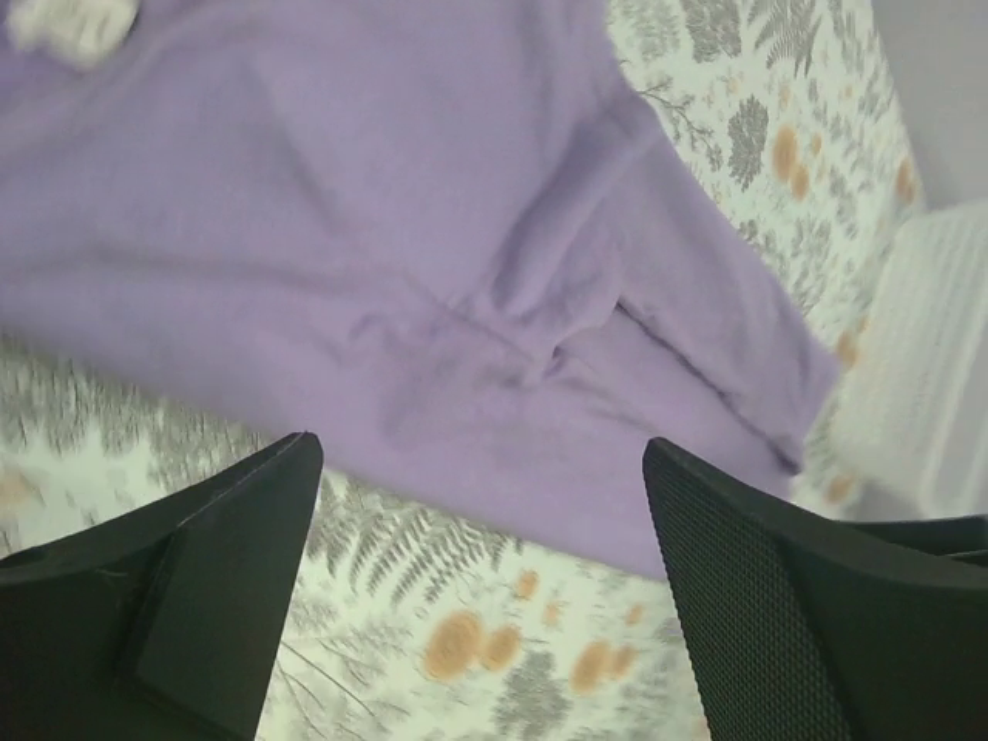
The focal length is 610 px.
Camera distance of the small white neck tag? ~173 mm
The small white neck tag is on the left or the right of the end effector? left
